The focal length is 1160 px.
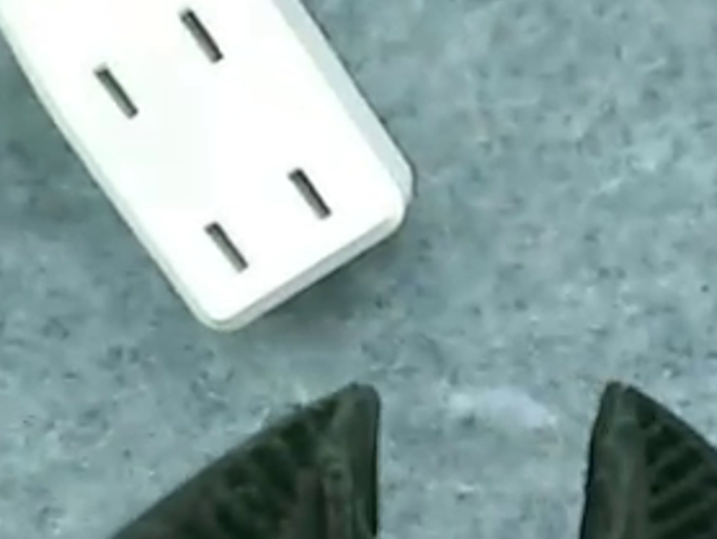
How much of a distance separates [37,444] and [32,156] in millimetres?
42

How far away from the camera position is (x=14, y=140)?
0.160m

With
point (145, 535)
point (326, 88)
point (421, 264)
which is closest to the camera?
point (145, 535)

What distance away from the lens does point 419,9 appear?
147 mm

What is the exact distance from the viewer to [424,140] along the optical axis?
0.498 feet

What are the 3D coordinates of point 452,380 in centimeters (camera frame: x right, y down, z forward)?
(1.3, 1.5, 16.0)

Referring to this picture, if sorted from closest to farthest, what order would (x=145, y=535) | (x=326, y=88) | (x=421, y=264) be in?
(x=145, y=535), (x=326, y=88), (x=421, y=264)

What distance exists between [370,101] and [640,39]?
3.6cm

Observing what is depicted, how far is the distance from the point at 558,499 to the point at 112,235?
0.235 ft

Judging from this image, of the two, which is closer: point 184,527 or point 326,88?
point 184,527

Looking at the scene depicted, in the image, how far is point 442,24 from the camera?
0.483 feet

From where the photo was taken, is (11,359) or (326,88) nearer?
(326,88)

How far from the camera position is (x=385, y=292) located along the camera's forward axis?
15.8 centimetres

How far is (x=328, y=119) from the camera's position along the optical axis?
134 millimetres

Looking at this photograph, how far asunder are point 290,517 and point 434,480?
0.194 feet

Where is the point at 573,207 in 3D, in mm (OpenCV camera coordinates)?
(28, -8, 151)

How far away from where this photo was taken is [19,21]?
135 millimetres

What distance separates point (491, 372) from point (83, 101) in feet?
0.211

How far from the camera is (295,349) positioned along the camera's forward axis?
6.40 inches

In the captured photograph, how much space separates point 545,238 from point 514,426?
2.7 centimetres

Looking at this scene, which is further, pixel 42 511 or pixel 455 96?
pixel 42 511

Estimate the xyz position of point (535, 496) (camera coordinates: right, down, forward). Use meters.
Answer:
(0.025, 0.032, 0.163)

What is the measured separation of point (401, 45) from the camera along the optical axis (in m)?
0.149
